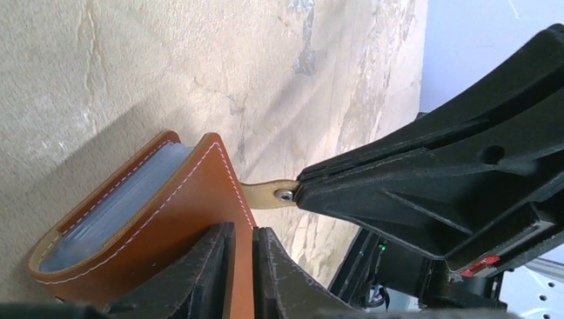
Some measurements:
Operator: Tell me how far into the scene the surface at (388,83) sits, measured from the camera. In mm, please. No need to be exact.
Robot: 436mm
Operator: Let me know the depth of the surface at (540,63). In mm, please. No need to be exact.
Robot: 151mm
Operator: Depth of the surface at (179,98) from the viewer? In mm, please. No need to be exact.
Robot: 156mm
